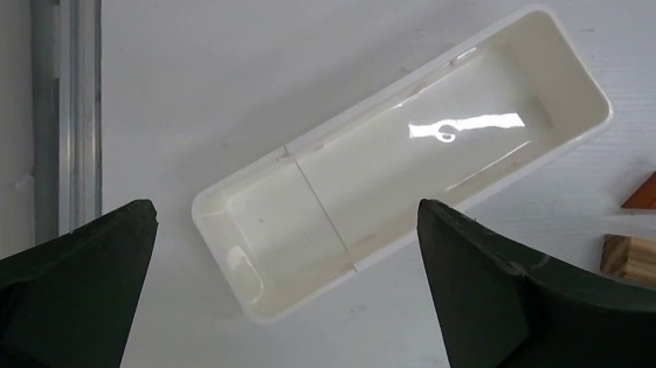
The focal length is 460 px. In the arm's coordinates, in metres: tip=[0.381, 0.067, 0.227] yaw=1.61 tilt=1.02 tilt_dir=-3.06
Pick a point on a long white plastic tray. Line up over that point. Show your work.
Long white plastic tray: pixel (509, 101)
Going straight down, the gripper lands at: (310, 215)
Error right in the picture ≈ 0.158 m
Error up in the picture ≈ 0.088 m
Picture right, in the arm's axes = (cos(yaw), sin(yaw)) = (cos(1.61), sin(1.61)) = (-0.039, 0.999)
Picture up, in the arm's axes = (-sin(yaw), cos(yaw)) = (-0.999, -0.039)
Move = error right · picture right + error up · picture up = 0.158 · (-0.039, 0.999) + 0.088 · (-0.999, -0.039) = (-0.094, 0.154) m
New position = tip + move = (0.381, 0.067) + (-0.094, 0.154) = (0.287, 0.221) m
Distance to move = √((-0.094)² + 0.154²) = 0.180 m
Lined up before the move (within 0.02 m)? 0.180 ≥ 0.02, so no
